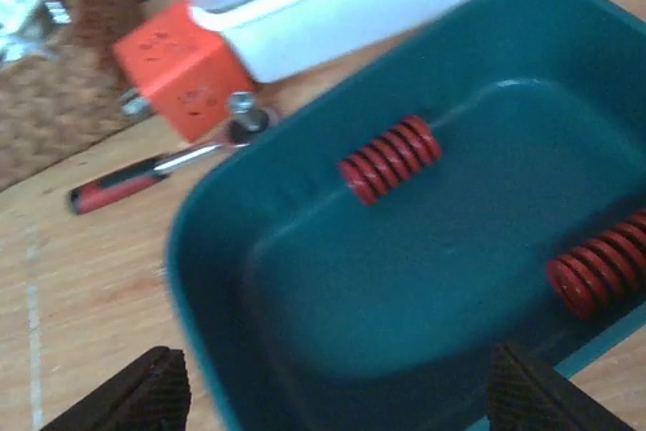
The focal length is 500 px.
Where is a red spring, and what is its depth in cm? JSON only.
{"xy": [618, 263], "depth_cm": 21.6}
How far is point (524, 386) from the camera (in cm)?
7.1
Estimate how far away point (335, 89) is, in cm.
25.1
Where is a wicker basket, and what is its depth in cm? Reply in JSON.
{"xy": [36, 110], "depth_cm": 32.0}
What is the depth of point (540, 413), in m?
0.066
